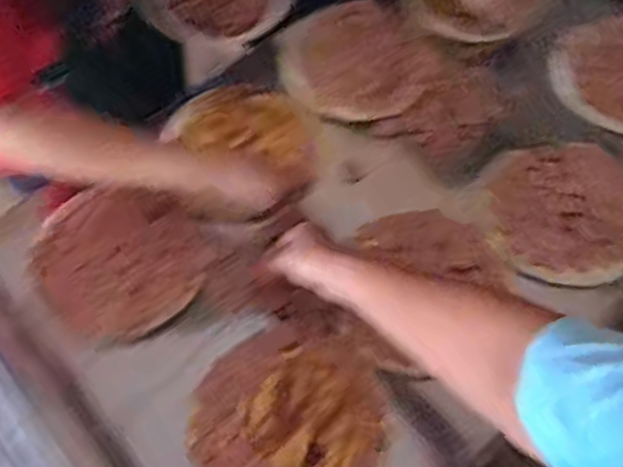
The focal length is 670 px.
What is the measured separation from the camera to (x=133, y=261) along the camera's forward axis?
2.637 ft

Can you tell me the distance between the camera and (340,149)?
0.887 meters

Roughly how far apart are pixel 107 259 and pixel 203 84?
26.8 cm

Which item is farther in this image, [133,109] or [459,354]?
[133,109]

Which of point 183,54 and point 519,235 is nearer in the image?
point 519,235

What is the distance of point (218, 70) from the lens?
2.946 feet

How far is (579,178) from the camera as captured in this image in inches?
31.50

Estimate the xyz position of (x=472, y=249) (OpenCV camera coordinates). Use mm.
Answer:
(192, 20, 784)

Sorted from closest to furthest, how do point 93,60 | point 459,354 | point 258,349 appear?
point 459,354
point 258,349
point 93,60

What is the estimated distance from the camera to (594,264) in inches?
29.18

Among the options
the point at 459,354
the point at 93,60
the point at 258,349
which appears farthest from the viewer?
the point at 93,60

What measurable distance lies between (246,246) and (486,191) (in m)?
0.309

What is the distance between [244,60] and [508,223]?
41.2cm

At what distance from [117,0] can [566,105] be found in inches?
23.92

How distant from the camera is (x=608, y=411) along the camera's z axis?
0.331 meters

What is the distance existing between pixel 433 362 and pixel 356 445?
20.7 cm

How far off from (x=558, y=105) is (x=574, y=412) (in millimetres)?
672

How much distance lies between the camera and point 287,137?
35.67 inches

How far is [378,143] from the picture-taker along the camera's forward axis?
884mm

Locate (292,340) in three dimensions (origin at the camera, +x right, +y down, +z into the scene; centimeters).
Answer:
(-2.0, 11.9, 74.5)

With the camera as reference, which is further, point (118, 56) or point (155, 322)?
point (118, 56)

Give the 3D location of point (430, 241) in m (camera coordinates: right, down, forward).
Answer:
(0.141, 0.009, 0.787)

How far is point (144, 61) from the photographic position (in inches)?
33.79
